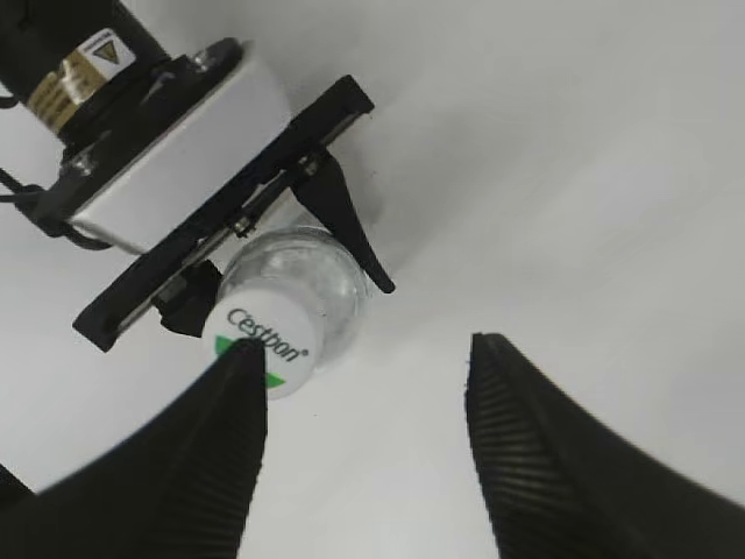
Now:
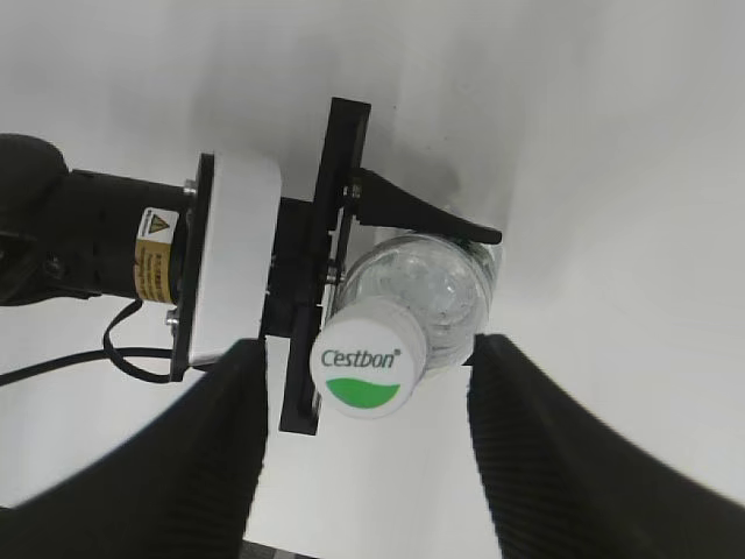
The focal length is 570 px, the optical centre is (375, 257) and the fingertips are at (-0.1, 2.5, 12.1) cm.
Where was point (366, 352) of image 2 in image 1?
[276, 334]
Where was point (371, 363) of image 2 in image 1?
[274, 347]
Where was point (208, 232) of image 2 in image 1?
[190, 116]
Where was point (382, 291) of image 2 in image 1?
[299, 279]
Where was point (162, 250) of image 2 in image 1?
[93, 81]
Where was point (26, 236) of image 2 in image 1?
out of view
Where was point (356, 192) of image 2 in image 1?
[311, 169]
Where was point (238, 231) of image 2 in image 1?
[218, 136]
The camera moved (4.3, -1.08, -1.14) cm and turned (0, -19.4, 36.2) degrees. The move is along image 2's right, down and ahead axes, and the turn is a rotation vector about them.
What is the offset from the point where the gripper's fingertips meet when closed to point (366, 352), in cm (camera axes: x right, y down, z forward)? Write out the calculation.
Same point in image 1: (276, 334)
Lens distortion: small
With the camera's turn undone = (276, 334) rotated by (0, 19.4, -36.2) degrees = (524, 319)
Disparity in x = 524 - 366 = 158 px
Pixels from centre = 524 - 375 = 149 px
Depth = (focal length * move right - pixels from centre * move ahead) / disparity = (570 * 4.3 - 149 * (-1.14)) / 158 = (2451 - (-169.86)) / 158 = 2620.86 / 158 = 16.6 cm
Right of the camera = (x - centre x) * depth / focal length = (366 - 375) * 16.6 / 570 = -0.3 cm
Down from the camera = (y - centre y) * depth / focal length = (352 - 257) * 16.6 / 570 = 2.8 cm
Offset = (right, down, depth) - fingertips = (-0.3, 2.8, 16.6) - (-0.1, 2.5, 12.1) = (-0.2, 0.3, 4.5) cm
Between the fingers? no
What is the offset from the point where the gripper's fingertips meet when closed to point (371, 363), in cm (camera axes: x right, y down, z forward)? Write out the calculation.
Same point in image 1: (274, 347)
Lens distortion: small
With the camera's turn undone = (274, 347) rotated by (0, 19.4, -36.2) degrees = (530, 331)
Disparity in x = 530 - 371 = 159 px
Pixels from centre = 530 - 375 = 155 px
Depth = (focal length * move right - pixels from centre * move ahead) / disparity = (570 * 4.3 - 155 * (-1.14)) / 159 = (2451 - (-176.7)) / 159 = 2627.7 / 159 = 16.5 cm
Right of the camera = (x - centre x) * depth / focal length = (371 - 375) * 16.5 / 570 = -0.1 cm
Down from the camera = (y - centre y) * depth / focal length = (363 - 257) * 16.5 / 570 = 3.1 cm
Offset = (right, down, depth) - fingertips = (-0.1, 3.1, 16.5) - (-0.1, 2.5, 12.1) = (0.0, 0.6, 4.4) cm
Between the fingers? no
